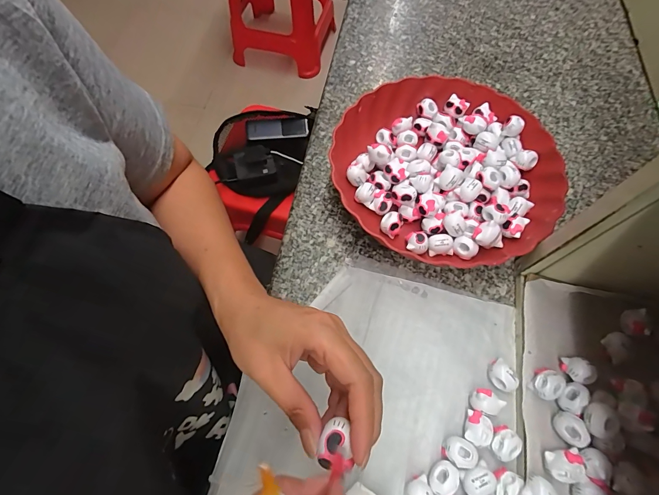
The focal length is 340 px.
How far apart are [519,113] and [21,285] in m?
0.46

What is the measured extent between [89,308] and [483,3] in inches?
27.34

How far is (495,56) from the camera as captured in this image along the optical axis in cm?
50.4

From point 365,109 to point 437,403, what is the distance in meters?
0.33

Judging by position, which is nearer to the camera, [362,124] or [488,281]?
[488,281]

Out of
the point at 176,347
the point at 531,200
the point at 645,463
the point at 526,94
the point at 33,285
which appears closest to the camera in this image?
the point at 33,285

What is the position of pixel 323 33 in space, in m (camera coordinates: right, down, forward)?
(-0.034, -1.196, 1.905)

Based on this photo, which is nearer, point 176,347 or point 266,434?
point 176,347

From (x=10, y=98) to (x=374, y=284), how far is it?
0.29 m

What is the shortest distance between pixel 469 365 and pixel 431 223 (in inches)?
5.65

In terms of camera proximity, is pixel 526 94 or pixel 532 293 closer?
pixel 532 293

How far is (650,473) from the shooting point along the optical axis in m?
0.26

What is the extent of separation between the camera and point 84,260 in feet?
0.56

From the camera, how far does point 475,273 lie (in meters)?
0.36

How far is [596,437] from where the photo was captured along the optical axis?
0.26m

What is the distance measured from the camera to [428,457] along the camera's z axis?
284 millimetres

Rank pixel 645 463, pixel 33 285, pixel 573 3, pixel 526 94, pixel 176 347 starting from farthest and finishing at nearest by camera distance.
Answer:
pixel 573 3 → pixel 526 94 → pixel 645 463 → pixel 176 347 → pixel 33 285

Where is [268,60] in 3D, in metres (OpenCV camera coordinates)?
(-0.280, -0.856, 1.556)

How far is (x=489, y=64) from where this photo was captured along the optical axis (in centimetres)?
49.8

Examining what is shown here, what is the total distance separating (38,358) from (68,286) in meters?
0.03

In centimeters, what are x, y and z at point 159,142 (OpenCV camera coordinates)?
(-13.8, -8.6, 27.7)

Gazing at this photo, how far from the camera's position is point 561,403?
28.1 centimetres

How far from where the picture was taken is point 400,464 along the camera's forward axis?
0.28m
